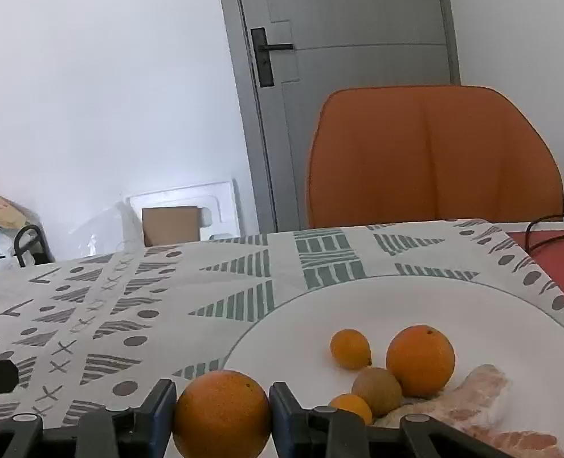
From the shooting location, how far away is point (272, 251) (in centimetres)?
45.6

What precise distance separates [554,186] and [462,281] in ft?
1.715

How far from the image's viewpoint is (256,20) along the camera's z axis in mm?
1496

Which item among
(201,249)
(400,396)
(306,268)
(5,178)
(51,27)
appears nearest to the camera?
(400,396)

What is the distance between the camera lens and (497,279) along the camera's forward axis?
0.340 m

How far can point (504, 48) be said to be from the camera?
3.789 feet

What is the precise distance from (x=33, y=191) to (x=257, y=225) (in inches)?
40.86

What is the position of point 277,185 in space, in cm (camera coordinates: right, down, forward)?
(-1.8, -17.5, 170.8)

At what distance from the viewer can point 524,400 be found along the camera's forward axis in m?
0.191

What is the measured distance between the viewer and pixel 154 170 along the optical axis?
1696mm

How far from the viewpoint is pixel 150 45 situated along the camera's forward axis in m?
1.527

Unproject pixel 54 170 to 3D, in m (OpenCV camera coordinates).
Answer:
(-0.987, -0.289, 1.683)

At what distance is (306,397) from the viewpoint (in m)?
0.228

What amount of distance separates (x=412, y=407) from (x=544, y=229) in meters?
0.379

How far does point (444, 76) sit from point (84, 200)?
1.607m

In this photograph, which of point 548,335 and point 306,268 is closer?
point 548,335

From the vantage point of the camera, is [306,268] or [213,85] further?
[213,85]

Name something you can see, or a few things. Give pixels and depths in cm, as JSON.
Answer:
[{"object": "white plate", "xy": [270, 334], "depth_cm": 25.2}, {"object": "brownish kiwi-like fruit", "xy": [376, 392], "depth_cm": 20.6}]
